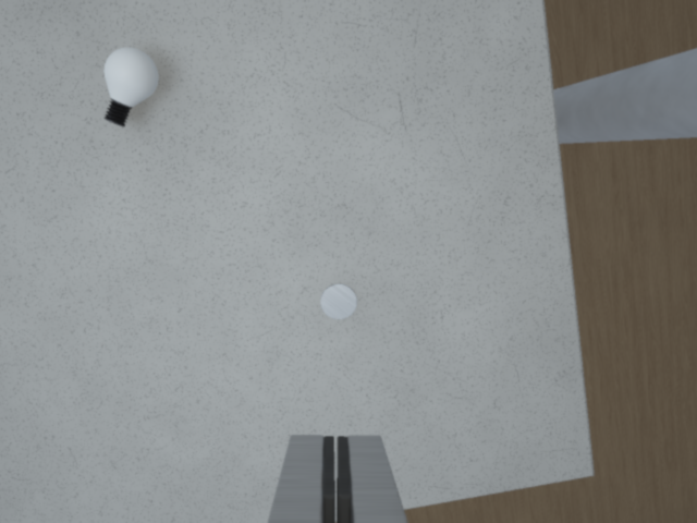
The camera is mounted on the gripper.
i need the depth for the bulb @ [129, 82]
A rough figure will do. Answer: Roughly 26 centimetres.
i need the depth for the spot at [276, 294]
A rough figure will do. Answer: Roughly 31 centimetres.
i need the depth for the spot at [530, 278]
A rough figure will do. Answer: Roughly 31 centimetres.
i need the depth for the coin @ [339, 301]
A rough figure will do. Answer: Roughly 31 centimetres.
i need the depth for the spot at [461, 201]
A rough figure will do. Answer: Roughly 30 centimetres.
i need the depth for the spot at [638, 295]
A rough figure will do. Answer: Roughly 126 centimetres.
